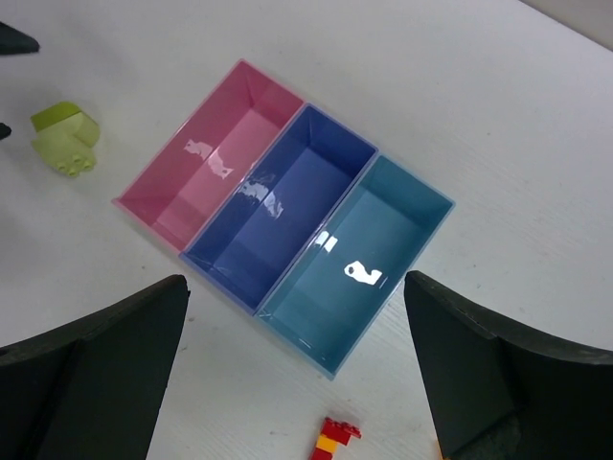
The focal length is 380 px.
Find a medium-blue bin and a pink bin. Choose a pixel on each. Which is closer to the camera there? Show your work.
Medium-blue bin: at (327, 302), depth ≈ 34.9 cm
Pink bin: at (214, 150), depth ≈ 38.5 cm
Depths: 34.9 < 38.5
Closer: medium-blue bin
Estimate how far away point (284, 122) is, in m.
0.377
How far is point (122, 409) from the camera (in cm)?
9.7
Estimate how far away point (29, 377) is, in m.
0.066
